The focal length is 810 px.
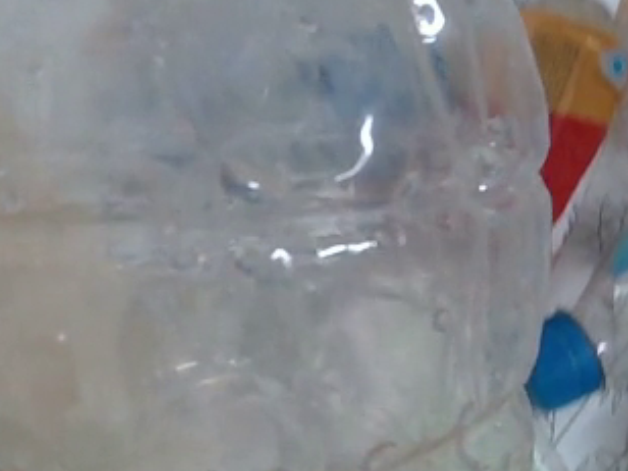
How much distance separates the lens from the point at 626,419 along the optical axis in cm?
30.2

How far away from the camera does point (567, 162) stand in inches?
11.38

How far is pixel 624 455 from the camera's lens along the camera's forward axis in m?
0.298

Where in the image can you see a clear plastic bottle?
(206, 266)

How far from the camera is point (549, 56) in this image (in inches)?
11.86

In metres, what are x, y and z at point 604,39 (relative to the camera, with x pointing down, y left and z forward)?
(-0.072, -0.106, 0.310)

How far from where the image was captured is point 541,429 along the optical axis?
303 millimetres

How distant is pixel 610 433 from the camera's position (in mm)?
301

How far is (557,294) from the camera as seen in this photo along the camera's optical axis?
0.303 meters

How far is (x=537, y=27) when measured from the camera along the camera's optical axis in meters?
0.308
